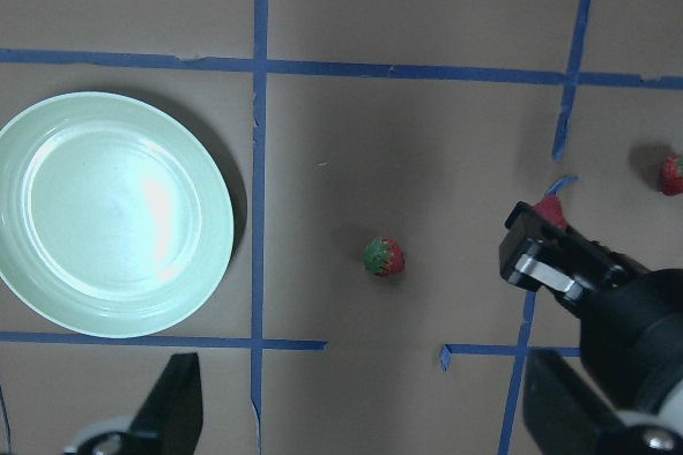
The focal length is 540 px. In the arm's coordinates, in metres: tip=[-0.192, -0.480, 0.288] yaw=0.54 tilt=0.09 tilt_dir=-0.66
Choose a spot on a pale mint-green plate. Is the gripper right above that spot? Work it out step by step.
Pale mint-green plate: pixel (106, 218)
Going straight down, the gripper lands at: (332, 181)
Offset right in the image ≈ -0.183 m
Offset up in the image ≈ -0.025 m
Image right, in the arm's axes = (cos(yaw), sin(yaw)) = (cos(0.54), sin(0.54)) = (0.858, 0.514)
Image up, in the arm's axes = (-sin(yaw), cos(yaw)) = (-0.514, 0.858)
Move = offset right × image right + offset up × image up = -0.183 × (0.858, 0.514) + (-0.025) × (-0.514, 0.858) = (-0.144, -0.116) m
New position = tip + move = (-0.192, -0.480) + (-0.144, -0.116) = (-0.336, -0.596) m
Distance to move = √((-0.144)² + (-0.116)²) = 0.185 m
Lined up (within 0.02 m)? 0.185 ≥ 0.02, so no
